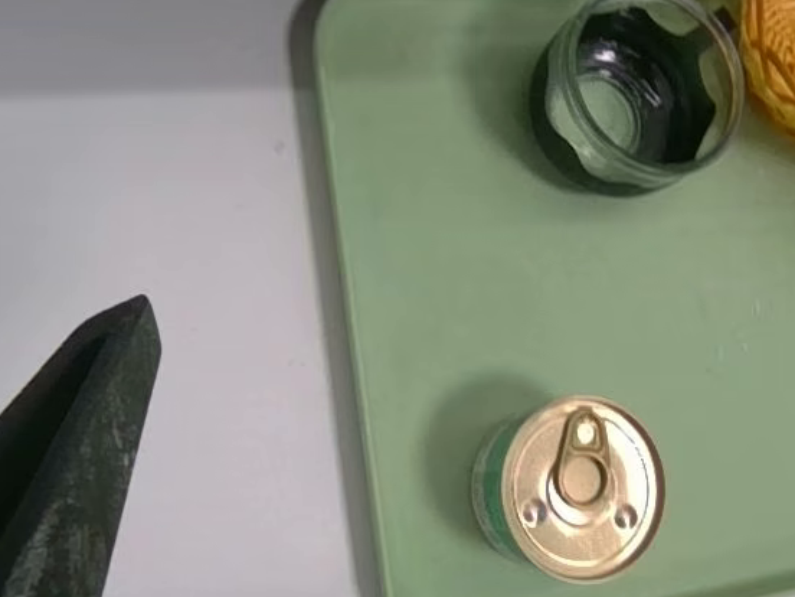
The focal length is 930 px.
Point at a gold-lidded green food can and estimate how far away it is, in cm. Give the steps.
Location: (566, 465)
Opposite edges: (485, 533), (658, 454)
Size in pixels = sqrt((658 - 485)**2 + (533 - 454)**2) = 190 px
Actual size ~ 7.0 cm
Distance = focal length * actual size / size in pixels = 930 * 7.0 / 190 = 34.3 cm
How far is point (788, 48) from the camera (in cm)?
41.2
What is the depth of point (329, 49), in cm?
35.9
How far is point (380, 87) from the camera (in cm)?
36.4
